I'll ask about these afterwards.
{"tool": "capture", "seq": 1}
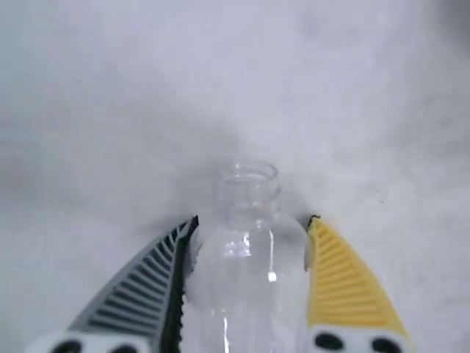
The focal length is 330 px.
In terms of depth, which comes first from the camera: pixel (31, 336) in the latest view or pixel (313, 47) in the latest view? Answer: pixel (313, 47) in the latest view
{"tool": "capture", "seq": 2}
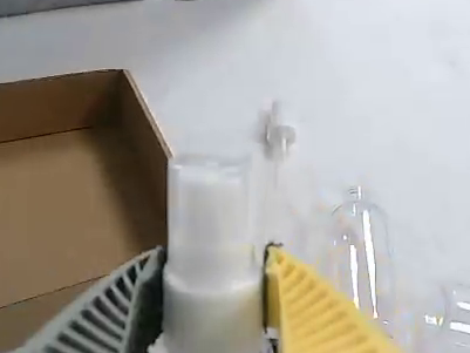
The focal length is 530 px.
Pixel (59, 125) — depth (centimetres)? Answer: 37.3 cm
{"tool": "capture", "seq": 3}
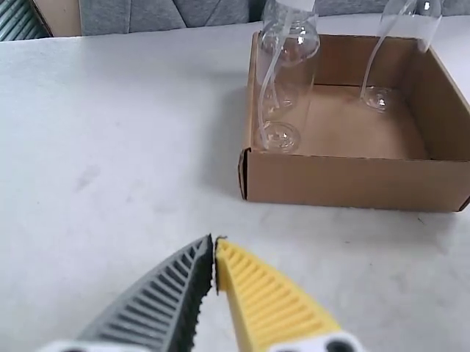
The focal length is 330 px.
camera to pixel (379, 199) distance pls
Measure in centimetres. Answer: 25.6 cm
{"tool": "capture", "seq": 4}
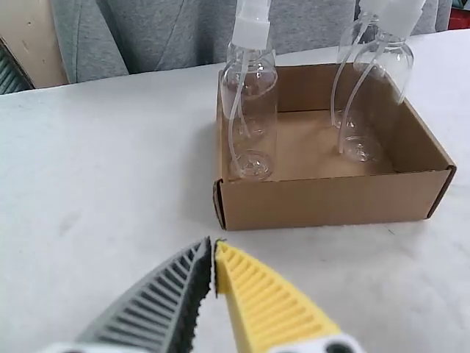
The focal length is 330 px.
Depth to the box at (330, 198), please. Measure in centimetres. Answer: 25.3 cm
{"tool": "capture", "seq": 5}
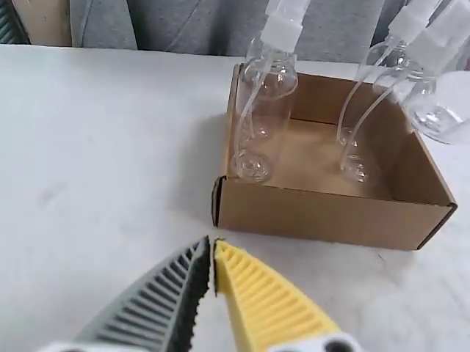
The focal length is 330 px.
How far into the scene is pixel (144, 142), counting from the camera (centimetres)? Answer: 34.7 cm
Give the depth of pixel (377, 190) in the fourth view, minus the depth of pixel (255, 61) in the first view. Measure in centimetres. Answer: 14.4 cm
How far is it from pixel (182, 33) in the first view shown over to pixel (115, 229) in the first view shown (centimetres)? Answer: 7.6 cm
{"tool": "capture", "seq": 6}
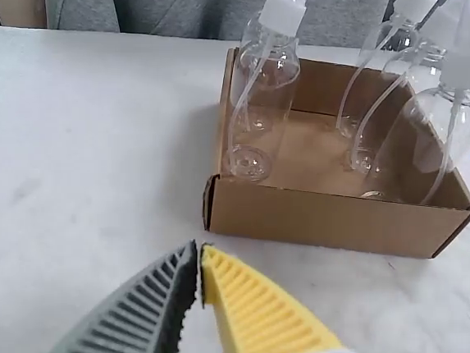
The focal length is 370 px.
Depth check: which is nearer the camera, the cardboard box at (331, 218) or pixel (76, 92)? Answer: the cardboard box at (331, 218)
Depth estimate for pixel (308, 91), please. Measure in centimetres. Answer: 38.8 cm
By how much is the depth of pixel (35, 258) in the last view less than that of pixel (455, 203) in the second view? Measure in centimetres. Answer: 12.8 cm
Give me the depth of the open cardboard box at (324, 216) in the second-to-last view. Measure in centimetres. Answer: 25.2 cm
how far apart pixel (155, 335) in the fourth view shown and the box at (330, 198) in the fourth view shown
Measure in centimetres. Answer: 19.6 cm
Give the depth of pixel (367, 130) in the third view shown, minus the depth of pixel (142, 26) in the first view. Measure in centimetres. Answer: 23.9 cm
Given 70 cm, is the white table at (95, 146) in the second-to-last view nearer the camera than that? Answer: yes
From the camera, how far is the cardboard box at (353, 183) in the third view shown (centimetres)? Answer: 24.5 cm
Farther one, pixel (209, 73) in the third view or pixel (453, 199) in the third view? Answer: pixel (209, 73) in the third view
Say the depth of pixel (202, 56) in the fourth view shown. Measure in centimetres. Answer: 53.4 cm
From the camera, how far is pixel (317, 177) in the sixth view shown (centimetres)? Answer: 34.1 cm
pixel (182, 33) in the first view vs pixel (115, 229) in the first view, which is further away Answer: pixel (115, 229) in the first view
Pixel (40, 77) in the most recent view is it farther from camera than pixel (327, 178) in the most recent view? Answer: yes
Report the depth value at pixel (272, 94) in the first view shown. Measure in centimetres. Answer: 11.0 cm
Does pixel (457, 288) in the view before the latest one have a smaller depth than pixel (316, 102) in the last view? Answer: yes
